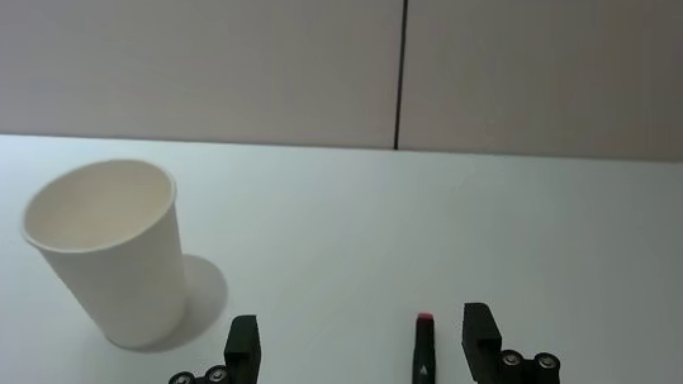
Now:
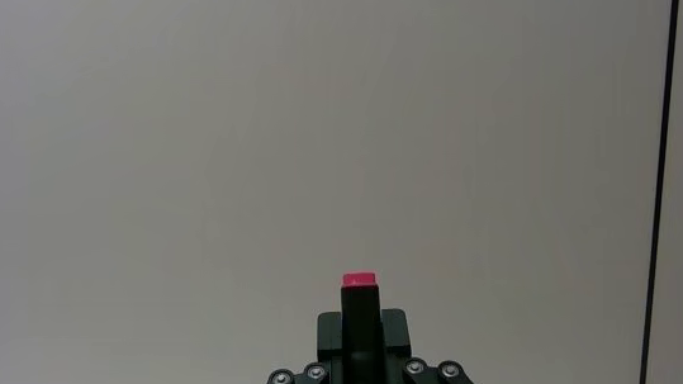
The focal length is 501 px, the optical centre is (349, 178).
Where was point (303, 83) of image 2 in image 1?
out of view
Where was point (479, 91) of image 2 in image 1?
out of view
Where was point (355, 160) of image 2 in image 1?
out of view
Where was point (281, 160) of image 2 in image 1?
out of view
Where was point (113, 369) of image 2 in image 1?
[26, 116]
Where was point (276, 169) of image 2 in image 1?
out of view
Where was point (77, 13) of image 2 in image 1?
out of view
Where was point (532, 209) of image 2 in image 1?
out of view
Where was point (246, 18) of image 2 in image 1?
out of view
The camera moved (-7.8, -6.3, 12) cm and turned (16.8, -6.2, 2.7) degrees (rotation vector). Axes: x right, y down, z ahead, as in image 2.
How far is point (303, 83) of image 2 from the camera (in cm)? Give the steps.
In image 1: out of view, so can't triangulate
Depth ≈ 32.9 cm
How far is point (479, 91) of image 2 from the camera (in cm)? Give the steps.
In image 1: out of view, so can't triangulate
Depth ≈ 30.7 cm
